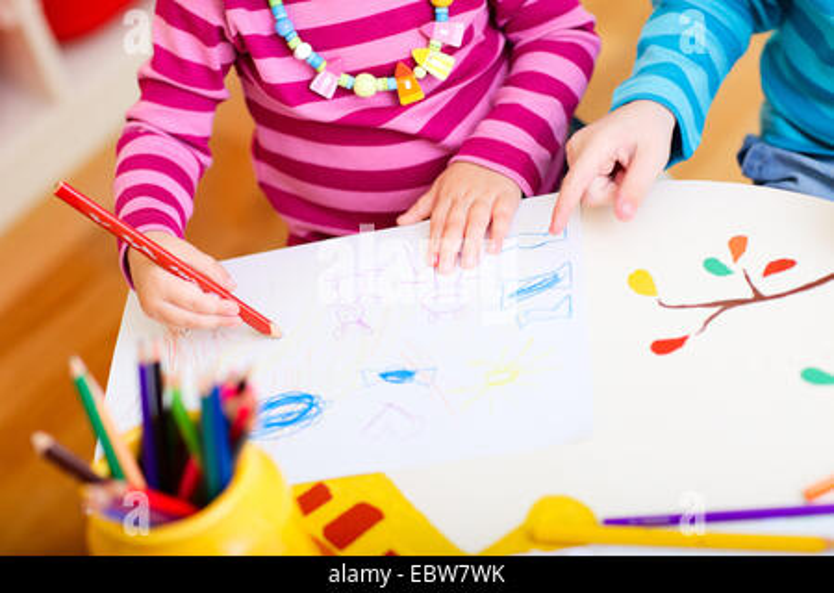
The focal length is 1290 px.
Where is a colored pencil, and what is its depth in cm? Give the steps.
Position in the image: (160, 254)
Endpoints: (56, 188), (280, 334)
Size in pixels = sqrt((280 - 56)^2 + (334 - 188)^2) = 267 px
Real size ≈ 15.9 cm
Distance = focal length * real size / size in pixels = 1290 * 15.9 / 267 = 76.8 cm
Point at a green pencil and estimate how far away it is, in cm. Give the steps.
Position in the image: (95, 417)
Endpoints: (71, 358), (119, 479)
Size in pixels = sqrt((119 - 71)^2 + (479 - 358)^2) = 130 px
Real size ≈ 5.6 cm
Distance = focal length * real size / size in pixels = 1290 * 5.6 / 130 = 55.6 cm
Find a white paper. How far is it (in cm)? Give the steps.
Position in the image: (397, 349)
Endpoints: (112, 371), (582, 338)
Size in pixels = sqrt((582 - 112)^2 + (371 - 338)^2) = 471 px
Real size ≈ 29.3 cm
Distance = focal length * real size / size in pixels = 1290 * 29.3 / 471 = 80.2 cm
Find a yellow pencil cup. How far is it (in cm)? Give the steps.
Position in the image: (217, 523)
Endpoints: (88, 538), (297, 508)
Size in pixels = sqrt((297 - 88)^2 + (538 - 508)^2) = 211 px
Real size ≈ 9.5 cm
Distance = focal length * real size / size in pixels = 1290 * 9.5 / 211 = 58.1 cm
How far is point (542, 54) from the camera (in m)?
1.000
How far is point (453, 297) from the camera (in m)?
0.832
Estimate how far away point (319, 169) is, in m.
1.047
